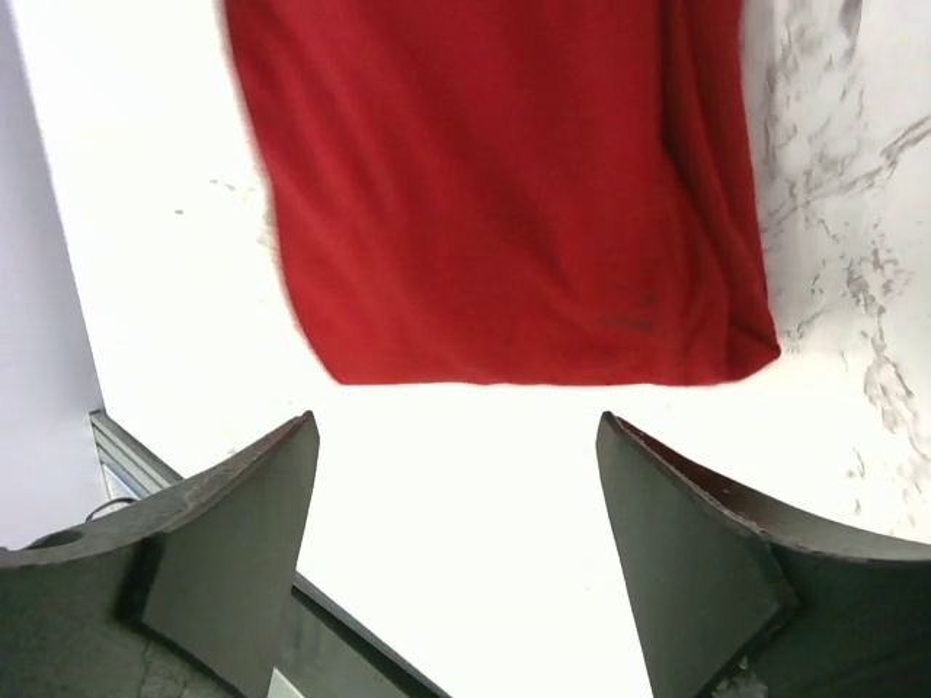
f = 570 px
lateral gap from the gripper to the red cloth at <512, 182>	2 centimeters right
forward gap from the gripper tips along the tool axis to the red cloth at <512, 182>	10 centimeters
